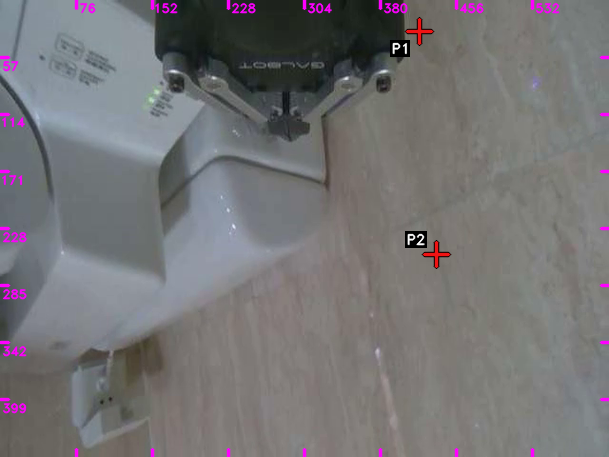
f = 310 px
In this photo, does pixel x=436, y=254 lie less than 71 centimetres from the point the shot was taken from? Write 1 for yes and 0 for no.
1
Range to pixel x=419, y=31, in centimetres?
Close to 30.1 centimetres.
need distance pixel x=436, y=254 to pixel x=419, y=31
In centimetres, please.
Around 16.6 centimetres, point to point.
